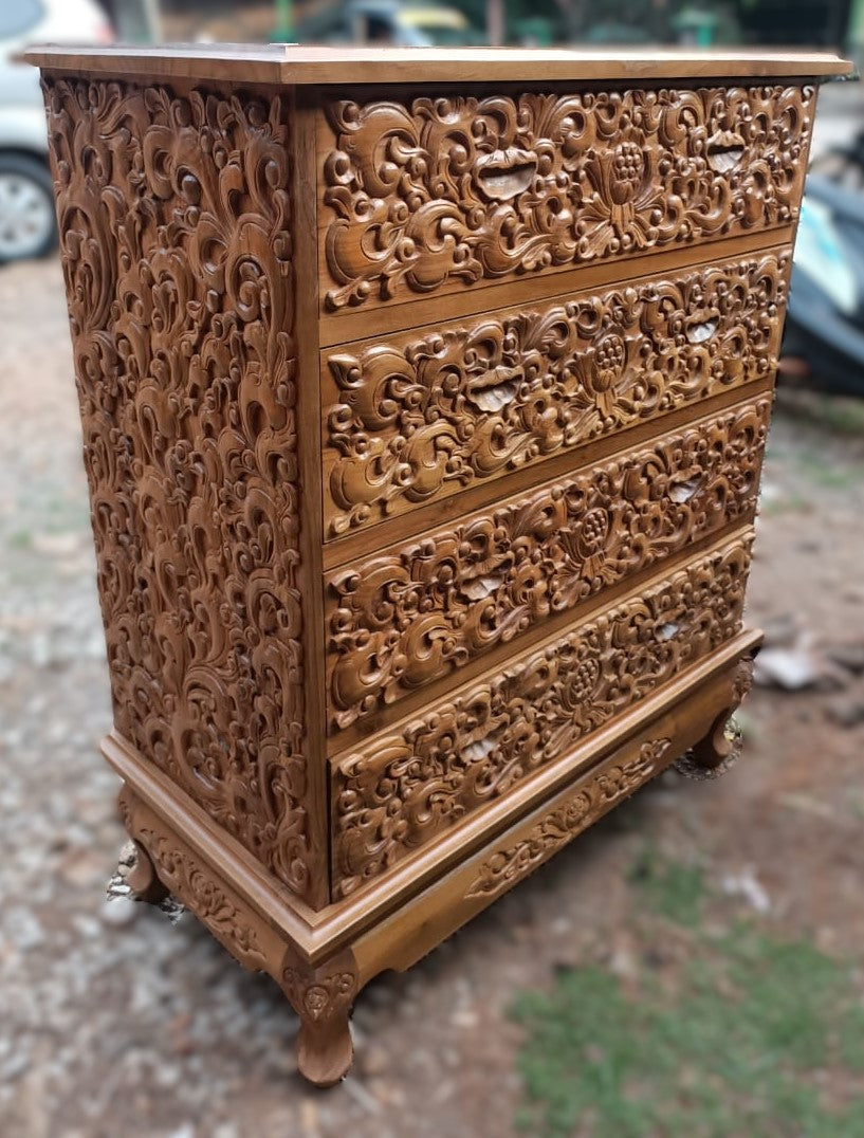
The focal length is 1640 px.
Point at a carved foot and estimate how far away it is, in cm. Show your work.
Location: (324, 1017)
Opposite edges: (322, 965), (325, 1086)
Span in pixels = sqrt((325 - 322)^2 + (1086 - 965)^2) = 121 px
Actual span: about 14.2 cm
Distance from the camera = focal length * actual span / span in pixels = 1640 * 14.2 / 121 = 192.5 cm
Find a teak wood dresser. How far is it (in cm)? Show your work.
Location: (411, 460)
Opposite edges: (308, 1074), (491, 54)
Span in pixels = sqrt((491 - 308)^2 + (1074 - 54)^2) = 1036 px
Actual span: about 115.9 cm
Distance from the camera = focal length * actual span / span in pixels = 1640 * 115.9 / 1036 = 183.5 cm
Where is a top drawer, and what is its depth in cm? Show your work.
Location: (543, 181)
Opposite edges: (322, 212), (806, 147)
Span in pixels = sqrt((806 - 322)^2 + (212 - 147)^2) = 488 px
Actual span: about 50.9 cm
Distance from the camera = focal length * actual span / span in pixels = 1640 * 50.9 / 488 = 171.1 cm
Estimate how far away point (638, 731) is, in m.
2.253
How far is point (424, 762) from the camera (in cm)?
191.3
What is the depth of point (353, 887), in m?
1.894
